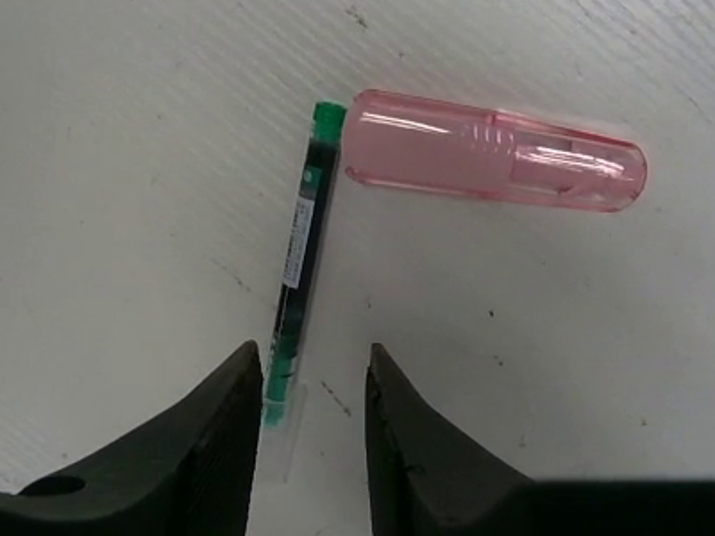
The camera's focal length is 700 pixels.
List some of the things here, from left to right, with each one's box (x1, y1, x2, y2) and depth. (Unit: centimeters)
1. green and black marker: [263, 102, 347, 434]; 22.2 cm
2. pink translucent plastic tube: [341, 91, 647, 213]; 20.0 cm

